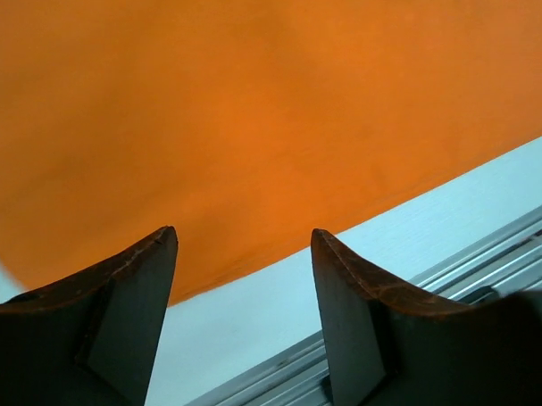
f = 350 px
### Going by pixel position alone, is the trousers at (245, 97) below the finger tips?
no

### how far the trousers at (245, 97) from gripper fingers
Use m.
0.105 meters

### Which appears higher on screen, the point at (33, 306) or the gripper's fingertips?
the gripper's fingertips

